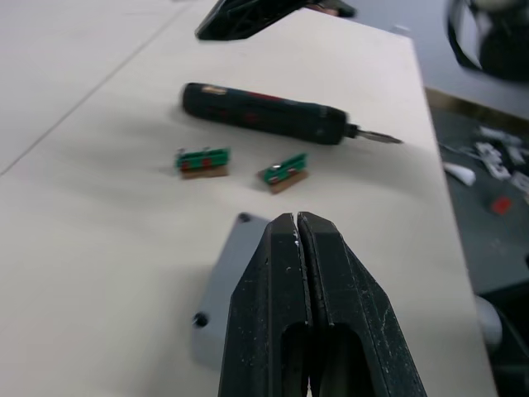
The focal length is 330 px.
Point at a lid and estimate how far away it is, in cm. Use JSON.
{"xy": [217, 284], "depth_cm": 16.4}
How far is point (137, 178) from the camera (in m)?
0.268
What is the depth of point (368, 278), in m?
0.068
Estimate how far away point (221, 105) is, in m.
0.316
